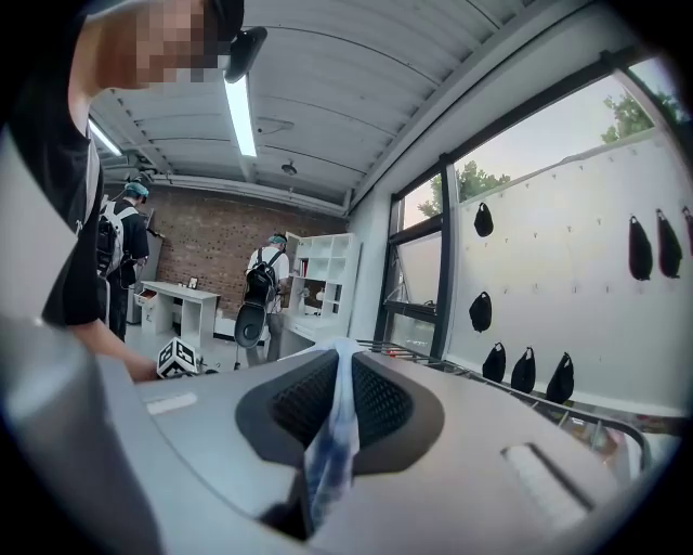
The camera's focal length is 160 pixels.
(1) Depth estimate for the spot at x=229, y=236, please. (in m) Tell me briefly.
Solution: Somewhere near 2.48m.
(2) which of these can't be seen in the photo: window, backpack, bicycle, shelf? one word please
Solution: bicycle
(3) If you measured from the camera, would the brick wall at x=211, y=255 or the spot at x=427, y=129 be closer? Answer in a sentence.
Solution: It's the spot at x=427, y=129.
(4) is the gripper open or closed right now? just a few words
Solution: closed on something thin
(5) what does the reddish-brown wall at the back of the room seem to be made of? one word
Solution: brick
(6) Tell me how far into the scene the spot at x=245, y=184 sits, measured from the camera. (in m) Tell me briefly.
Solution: Close to 2.25m.
